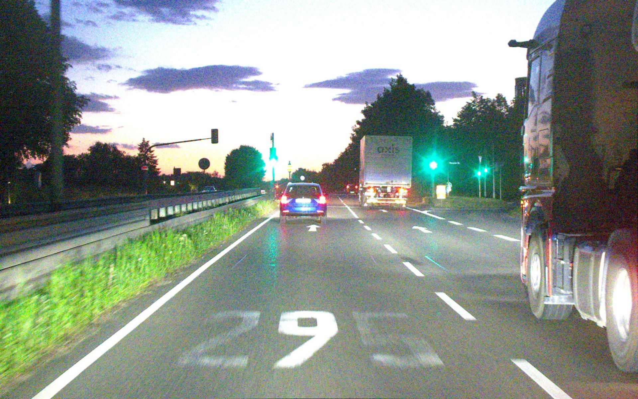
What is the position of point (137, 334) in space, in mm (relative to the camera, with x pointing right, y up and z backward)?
(-1788, -1378, -11334)

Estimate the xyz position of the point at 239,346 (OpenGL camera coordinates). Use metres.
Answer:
(-0.72, -1.39, -10.55)

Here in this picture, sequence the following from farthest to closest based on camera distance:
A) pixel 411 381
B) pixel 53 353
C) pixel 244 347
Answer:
1. pixel 244 347
2. pixel 53 353
3. pixel 411 381

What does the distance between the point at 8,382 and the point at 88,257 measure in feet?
17.7

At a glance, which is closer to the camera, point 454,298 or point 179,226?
point 454,298

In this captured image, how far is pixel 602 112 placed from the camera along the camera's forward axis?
36.4 ft

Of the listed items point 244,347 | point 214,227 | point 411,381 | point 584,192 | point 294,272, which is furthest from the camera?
point 214,227

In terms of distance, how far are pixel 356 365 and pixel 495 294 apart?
660cm

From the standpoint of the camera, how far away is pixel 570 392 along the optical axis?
27.6ft

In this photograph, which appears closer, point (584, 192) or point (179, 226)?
point (584, 192)

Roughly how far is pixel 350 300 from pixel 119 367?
5.91 m

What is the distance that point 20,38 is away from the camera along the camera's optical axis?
57.2 m

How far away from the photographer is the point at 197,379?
8804 mm

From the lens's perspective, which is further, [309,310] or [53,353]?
[309,310]

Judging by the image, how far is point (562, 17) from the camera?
12586 millimetres

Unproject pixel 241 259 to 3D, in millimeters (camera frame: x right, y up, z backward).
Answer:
(-1467, -1238, -22088)

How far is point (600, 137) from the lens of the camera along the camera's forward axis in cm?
1118

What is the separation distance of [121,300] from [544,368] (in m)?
5.73

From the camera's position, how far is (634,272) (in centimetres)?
903

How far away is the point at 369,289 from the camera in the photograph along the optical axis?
1616 cm

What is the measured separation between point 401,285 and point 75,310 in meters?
7.36

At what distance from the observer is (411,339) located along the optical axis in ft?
36.4

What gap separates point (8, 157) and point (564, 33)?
53505 mm
